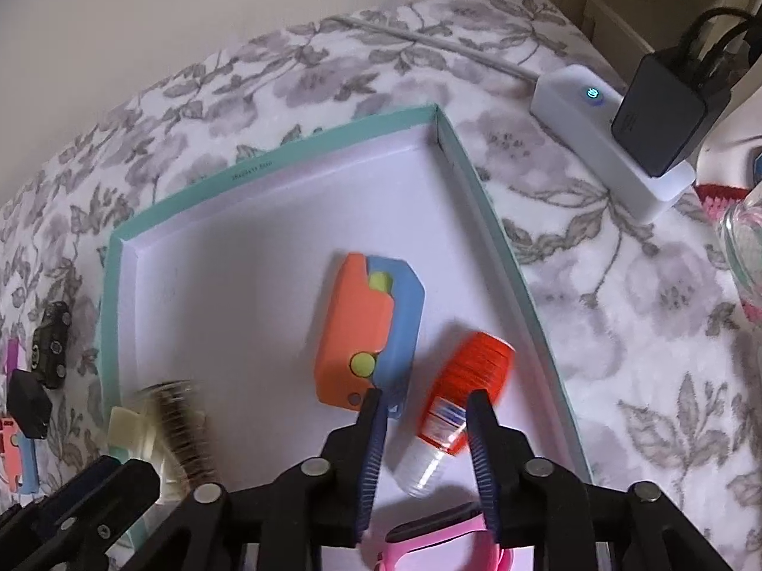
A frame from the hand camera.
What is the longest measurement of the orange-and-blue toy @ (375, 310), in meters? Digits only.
0.066
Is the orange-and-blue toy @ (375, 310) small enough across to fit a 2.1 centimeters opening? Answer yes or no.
no
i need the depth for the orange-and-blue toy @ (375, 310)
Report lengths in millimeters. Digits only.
151
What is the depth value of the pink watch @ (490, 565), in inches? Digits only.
5.0
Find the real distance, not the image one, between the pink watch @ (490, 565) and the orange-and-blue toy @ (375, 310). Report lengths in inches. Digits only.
4.9
